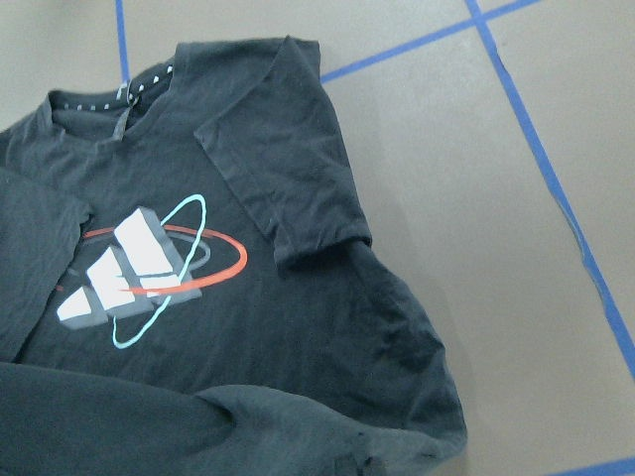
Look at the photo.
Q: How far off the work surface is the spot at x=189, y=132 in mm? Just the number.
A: 0
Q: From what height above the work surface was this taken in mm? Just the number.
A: 395
